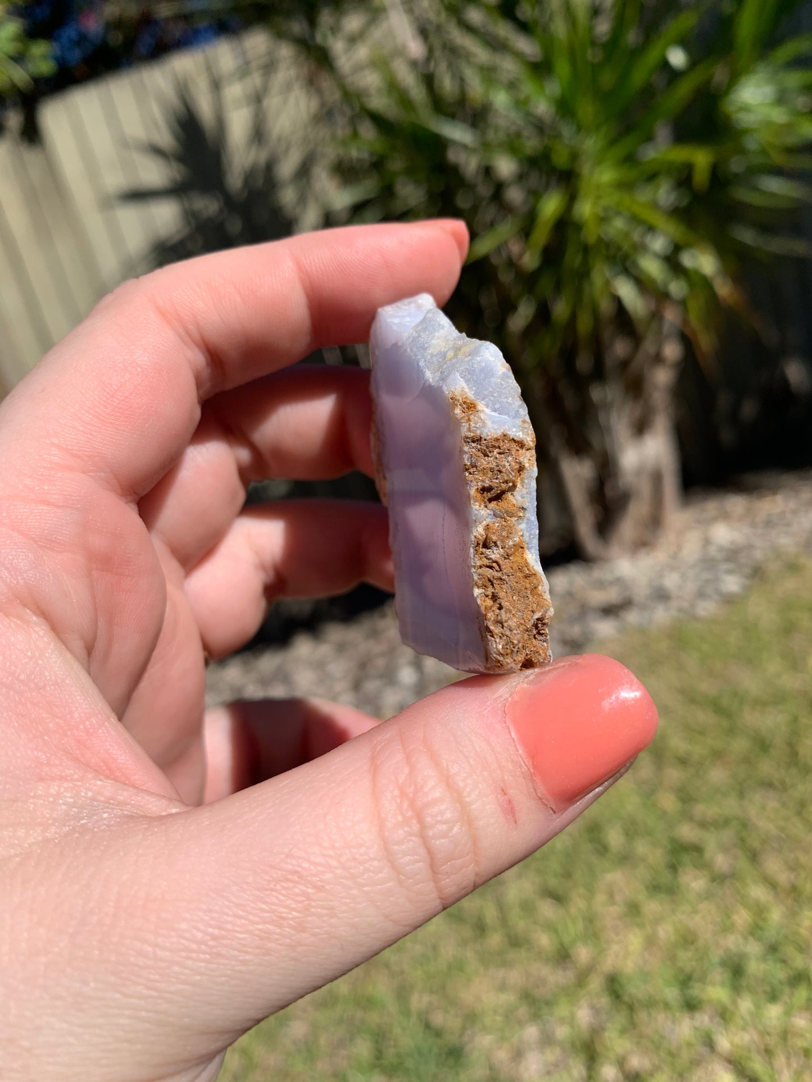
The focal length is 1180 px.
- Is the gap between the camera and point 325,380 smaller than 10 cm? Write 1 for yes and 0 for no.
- 0
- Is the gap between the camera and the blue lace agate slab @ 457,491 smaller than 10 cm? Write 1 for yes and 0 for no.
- 0
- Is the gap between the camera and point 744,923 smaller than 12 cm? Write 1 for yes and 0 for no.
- 0
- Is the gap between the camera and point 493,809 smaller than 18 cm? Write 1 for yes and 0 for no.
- 1
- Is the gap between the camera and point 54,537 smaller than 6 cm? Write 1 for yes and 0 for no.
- 0
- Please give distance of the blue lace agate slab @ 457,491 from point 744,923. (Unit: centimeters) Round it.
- Roughly 11 cm.
